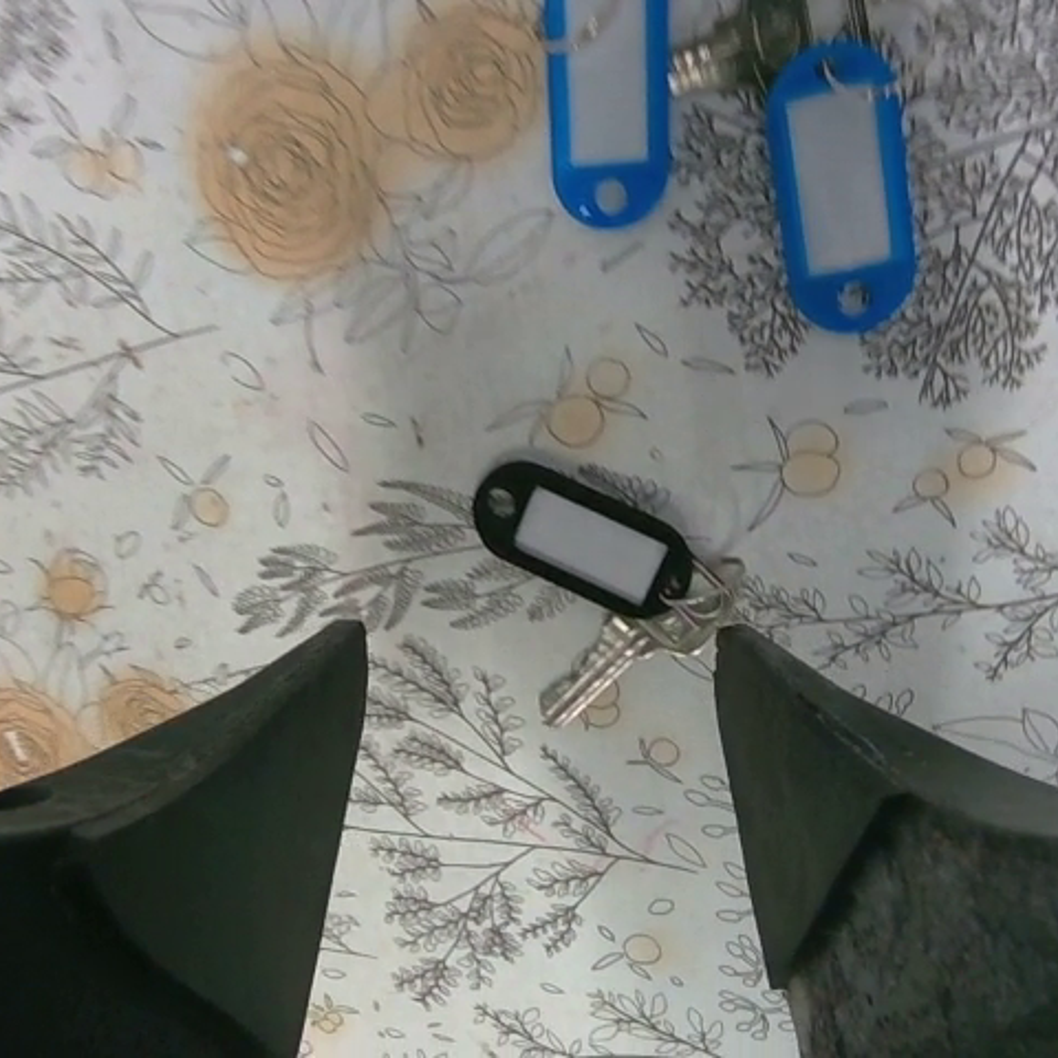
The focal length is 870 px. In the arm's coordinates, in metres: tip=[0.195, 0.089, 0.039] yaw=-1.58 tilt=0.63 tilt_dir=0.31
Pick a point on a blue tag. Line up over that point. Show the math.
Blue tag: at (832, 109)
Where the gripper would land: (579, 580)
Error right in the image ≈ 0.043 m
Error up in the image ≈ 0.089 m
Image right, in the arm's axes = (cos(yaw), sin(yaw)) = (cos(-1.58), sin(-1.58)) = (-0.009, -1.000)
Image up, in the arm's axes = (-sin(yaw), cos(yaw)) = (1.000, -0.009)
Move = error right × image right + error up × image up = 0.043 × (-0.009, -1.000) + 0.089 × (1.000, -0.009) = (0.089, -0.044) m
Goal = tip + move = (0.195, 0.089) + (0.089, -0.044) = (0.284, 0.045) m
Distance to move = √(0.089² + (-0.044)²) = 0.099 m
Lined up before the move (within 0.02 m)? 0.099 ≥ 0.02, so no
